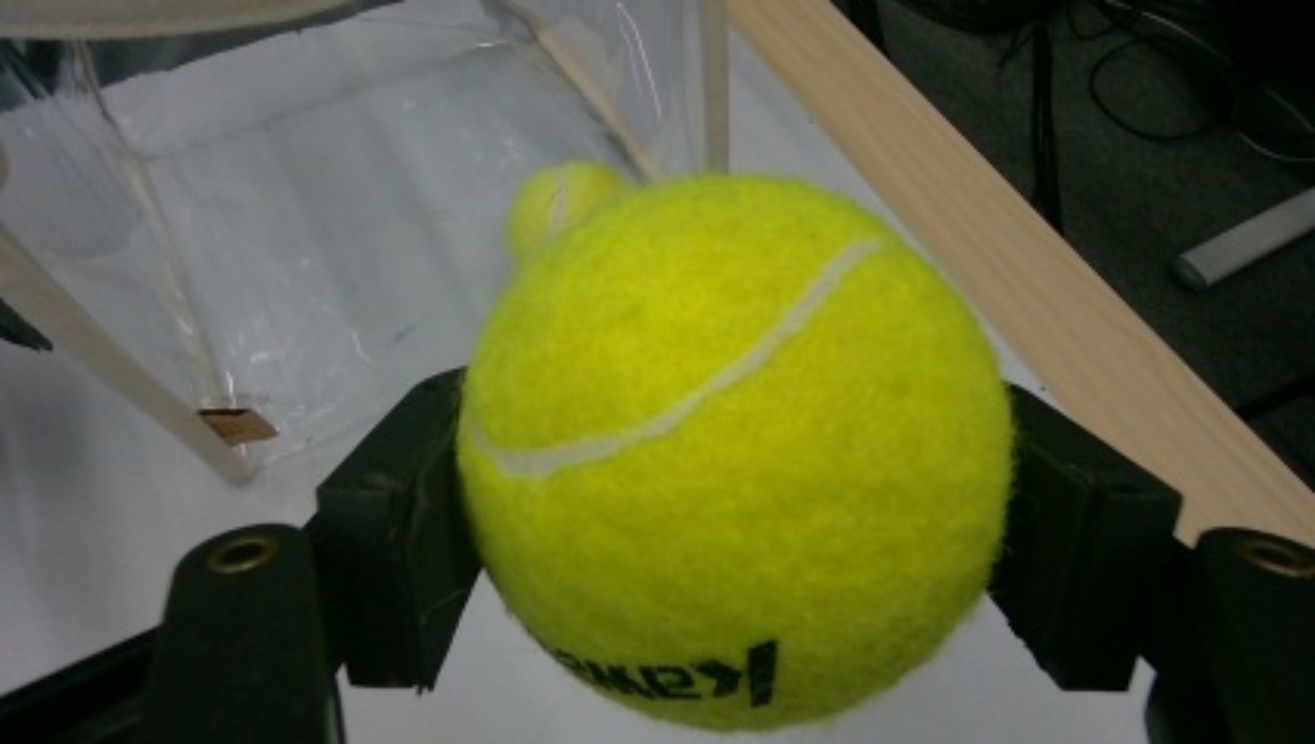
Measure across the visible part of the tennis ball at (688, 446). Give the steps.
Actual size ≈ 6.0 cm
Edges: (459, 419), (1011, 484)
Size in the image = sqrt((1011 - 459)^2 + (484 - 419)^2) = 556 px
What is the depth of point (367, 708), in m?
0.253
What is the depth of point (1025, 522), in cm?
8.0
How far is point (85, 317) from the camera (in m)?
0.188
